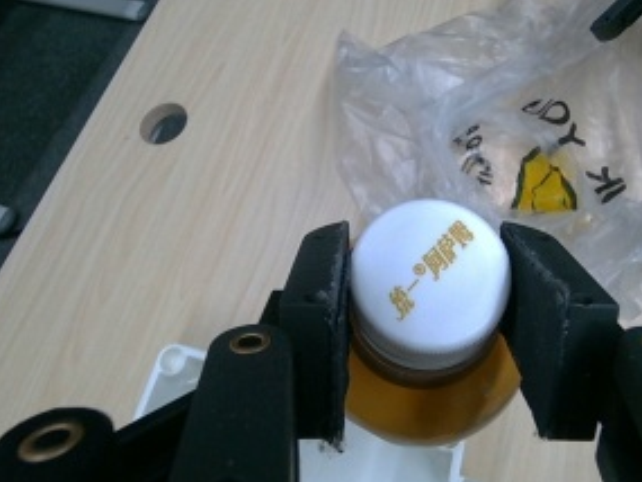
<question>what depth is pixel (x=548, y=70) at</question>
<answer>About 40.6 cm.</answer>
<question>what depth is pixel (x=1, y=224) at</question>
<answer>About 137.2 cm.</answer>
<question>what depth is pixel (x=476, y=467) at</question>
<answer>About 32.2 cm.</answer>
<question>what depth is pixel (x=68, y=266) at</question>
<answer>About 46.3 cm.</answer>
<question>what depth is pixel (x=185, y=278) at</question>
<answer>About 43.0 cm.</answer>
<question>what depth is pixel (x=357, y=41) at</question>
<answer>About 42.1 cm.</answer>
